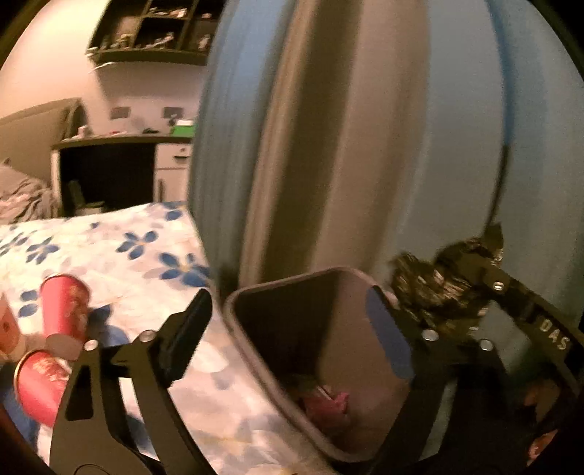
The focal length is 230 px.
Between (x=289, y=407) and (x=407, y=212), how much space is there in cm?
27.8

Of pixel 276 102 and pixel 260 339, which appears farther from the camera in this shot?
pixel 276 102

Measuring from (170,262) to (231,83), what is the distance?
0.590 metres

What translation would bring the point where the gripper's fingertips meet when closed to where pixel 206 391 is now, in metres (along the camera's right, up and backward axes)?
(-0.078, -0.115, -0.029)

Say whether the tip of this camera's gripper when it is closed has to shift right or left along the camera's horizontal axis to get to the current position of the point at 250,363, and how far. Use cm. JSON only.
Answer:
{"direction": "left", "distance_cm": 3.5}

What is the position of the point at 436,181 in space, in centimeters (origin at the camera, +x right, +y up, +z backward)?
(19.0, 6.6, -23.7)

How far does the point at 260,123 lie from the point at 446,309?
0.456 meters

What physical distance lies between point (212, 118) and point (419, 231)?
33.09 inches

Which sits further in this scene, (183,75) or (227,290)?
(183,75)

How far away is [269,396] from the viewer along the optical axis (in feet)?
0.531

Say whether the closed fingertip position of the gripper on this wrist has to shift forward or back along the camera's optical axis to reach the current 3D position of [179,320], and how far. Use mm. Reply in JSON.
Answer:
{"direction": "back", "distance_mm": 50}

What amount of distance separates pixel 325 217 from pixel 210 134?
0.668 metres

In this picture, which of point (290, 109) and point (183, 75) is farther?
point (183, 75)

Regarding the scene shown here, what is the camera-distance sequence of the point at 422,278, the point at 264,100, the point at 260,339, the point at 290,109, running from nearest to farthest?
the point at 422,278
the point at 260,339
the point at 290,109
the point at 264,100

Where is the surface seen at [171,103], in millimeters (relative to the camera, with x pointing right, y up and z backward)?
(-939, 1022, -1366)

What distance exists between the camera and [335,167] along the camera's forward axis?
0.342 metres

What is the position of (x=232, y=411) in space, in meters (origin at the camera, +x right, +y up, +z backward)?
(-0.051, -0.161, -0.147)

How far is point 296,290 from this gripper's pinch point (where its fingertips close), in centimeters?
17.9

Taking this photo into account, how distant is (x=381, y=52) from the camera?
23.2 centimetres

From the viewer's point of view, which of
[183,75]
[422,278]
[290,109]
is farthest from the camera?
[183,75]

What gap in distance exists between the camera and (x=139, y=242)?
1.178 ft

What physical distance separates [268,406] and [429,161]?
33.6 centimetres

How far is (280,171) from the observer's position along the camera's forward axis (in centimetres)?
36.1

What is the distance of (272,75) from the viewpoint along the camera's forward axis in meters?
0.389

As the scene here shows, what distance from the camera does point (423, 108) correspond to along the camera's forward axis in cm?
24.1

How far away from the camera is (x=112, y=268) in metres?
0.270

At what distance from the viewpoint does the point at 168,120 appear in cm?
141.5
